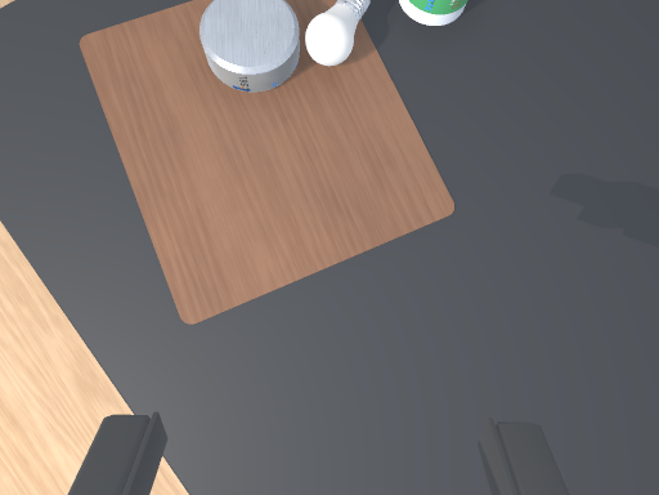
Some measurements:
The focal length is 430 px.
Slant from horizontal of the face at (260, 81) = 90°
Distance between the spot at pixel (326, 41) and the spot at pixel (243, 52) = 7.0 centimeters
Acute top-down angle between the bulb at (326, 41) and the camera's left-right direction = 60°
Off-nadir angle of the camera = 12°
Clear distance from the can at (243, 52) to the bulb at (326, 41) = 0.5 centimeters
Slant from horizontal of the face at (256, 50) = 0°
